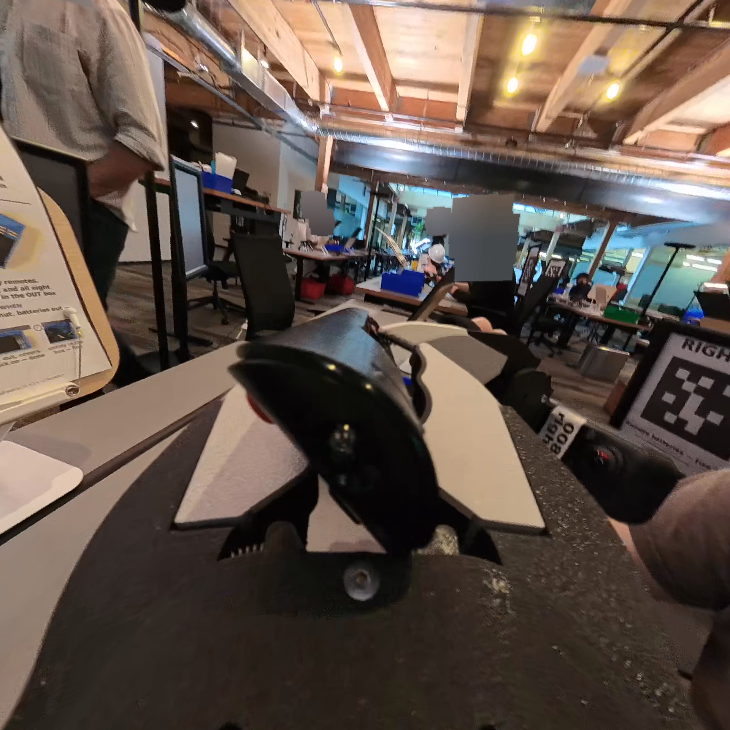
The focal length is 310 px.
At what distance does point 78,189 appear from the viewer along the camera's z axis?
753 mm

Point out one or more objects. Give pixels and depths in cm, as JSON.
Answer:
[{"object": "black remote", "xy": [348, 414], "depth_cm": 5.6}, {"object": "marker board", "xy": [687, 403], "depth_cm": 62.7}, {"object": "grey table", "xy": [118, 414], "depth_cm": 51.6}, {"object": "person", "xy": [79, 99], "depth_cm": 96.7}, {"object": "white stand", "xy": [38, 400], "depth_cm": 29.8}]

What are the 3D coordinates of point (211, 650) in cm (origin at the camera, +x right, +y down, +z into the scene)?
(-2.1, 3.9, 4.2)

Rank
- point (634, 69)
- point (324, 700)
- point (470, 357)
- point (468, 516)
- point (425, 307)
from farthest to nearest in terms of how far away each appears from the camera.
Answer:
point (634, 69)
point (425, 307)
point (470, 357)
point (468, 516)
point (324, 700)

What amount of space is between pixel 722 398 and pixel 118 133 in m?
1.74

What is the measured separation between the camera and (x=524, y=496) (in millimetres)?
67

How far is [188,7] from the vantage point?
301.8 cm

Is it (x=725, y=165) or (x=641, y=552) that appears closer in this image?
(x=641, y=552)

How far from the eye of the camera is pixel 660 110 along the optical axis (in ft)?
12.29

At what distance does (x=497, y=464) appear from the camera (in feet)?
0.24

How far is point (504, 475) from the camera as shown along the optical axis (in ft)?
0.23

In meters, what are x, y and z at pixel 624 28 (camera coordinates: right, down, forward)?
(2.245, -2.913, 2.653)

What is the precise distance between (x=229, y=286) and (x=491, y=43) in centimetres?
458.2

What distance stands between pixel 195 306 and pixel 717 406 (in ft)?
11.78

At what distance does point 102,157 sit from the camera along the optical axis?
103.5 centimetres

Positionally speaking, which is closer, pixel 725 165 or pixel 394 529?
pixel 394 529

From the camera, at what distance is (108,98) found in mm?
975

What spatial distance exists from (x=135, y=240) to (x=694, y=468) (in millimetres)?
6335
